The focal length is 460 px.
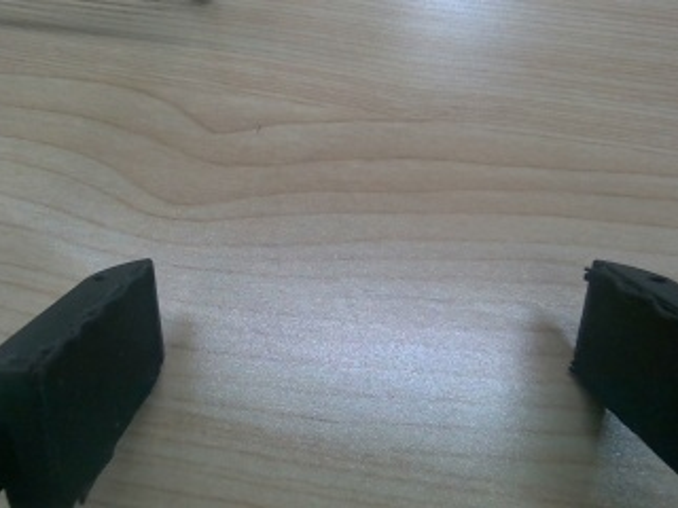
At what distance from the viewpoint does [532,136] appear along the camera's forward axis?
0.129 m

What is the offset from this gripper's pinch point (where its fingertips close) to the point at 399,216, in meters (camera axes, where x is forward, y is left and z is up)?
(0.004, -0.009, 0.016)

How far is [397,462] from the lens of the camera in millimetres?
90

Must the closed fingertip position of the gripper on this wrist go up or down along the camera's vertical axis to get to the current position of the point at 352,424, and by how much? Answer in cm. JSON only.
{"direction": "down", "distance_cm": 2.8}

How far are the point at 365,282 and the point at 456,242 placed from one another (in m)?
0.025

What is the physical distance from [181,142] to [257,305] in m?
0.054

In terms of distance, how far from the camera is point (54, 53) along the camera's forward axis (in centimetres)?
14.1

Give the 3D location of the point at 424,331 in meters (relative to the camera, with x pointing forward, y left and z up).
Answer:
(0.103, -0.019, -0.017)

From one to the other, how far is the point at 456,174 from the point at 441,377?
0.054m

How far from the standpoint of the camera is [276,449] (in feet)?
0.298

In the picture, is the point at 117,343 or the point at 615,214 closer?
the point at 117,343

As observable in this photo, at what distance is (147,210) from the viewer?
0.116 metres

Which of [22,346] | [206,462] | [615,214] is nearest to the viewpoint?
[22,346]

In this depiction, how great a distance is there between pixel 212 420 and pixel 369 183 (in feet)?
0.224

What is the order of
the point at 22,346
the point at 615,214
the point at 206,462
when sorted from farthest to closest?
the point at 615,214
the point at 206,462
the point at 22,346

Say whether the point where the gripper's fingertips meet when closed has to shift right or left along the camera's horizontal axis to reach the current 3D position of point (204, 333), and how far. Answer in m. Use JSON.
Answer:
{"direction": "left", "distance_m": 0.036}

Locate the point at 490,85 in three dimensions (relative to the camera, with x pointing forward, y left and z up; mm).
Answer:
(137, -45, 50)

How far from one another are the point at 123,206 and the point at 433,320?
8.2 cm

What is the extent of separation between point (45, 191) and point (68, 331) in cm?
7.6

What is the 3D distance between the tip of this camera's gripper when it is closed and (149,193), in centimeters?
6.0

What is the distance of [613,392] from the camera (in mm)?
80

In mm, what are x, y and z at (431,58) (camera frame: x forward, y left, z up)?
(142, -28, 60)

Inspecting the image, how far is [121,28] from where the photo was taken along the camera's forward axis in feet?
0.483

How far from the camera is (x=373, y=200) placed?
0.119m

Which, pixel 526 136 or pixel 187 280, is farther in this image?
pixel 526 136

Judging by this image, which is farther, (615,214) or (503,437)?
(615,214)

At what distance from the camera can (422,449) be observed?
92 millimetres
